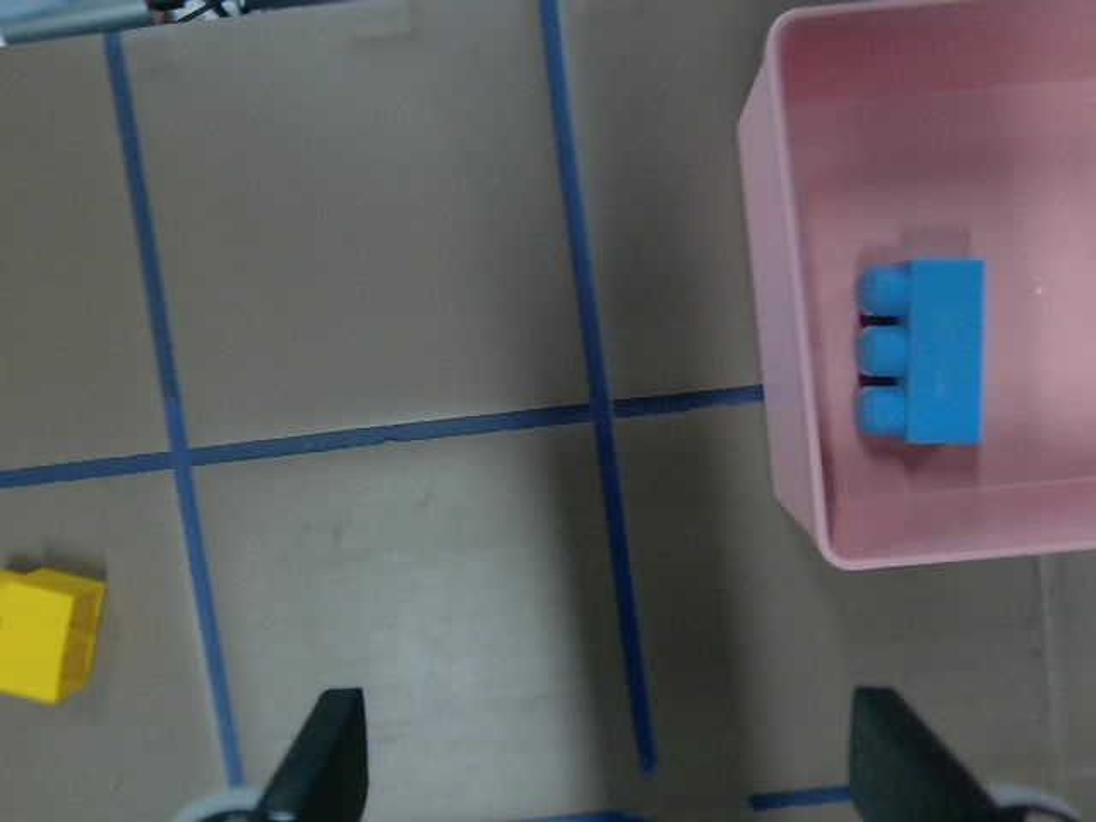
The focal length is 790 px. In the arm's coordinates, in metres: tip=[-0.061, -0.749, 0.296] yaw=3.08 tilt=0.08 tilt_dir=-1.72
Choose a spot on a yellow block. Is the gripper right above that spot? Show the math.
Yellow block: pixel (52, 608)
Going straight down, the gripper lands at: (575, 494)
Offset right in the image ≈ -0.296 m
Offset up in the image ≈ -0.054 m
Image right, in the arm's axes = (cos(yaw), sin(yaw)) = (cos(3.08), sin(3.08)) = (-0.998, 0.062)
Image up, in the arm's axes = (-sin(yaw), cos(yaw)) = (-0.062, -0.998)
Move = offset right · image right + offset up · image up = -0.296 · (-0.998, 0.062) + (-0.054) · (-0.062, -0.998) = (0.299, 0.036) m
Target = tip + move = (-0.061, -0.749) + (0.299, 0.036) = (0.238, -0.713) m
Length of the move = √(0.299² + 0.036²) = 0.301 m
Lined up (within 0.02 m)? 0.301 ≥ 0.02, so no
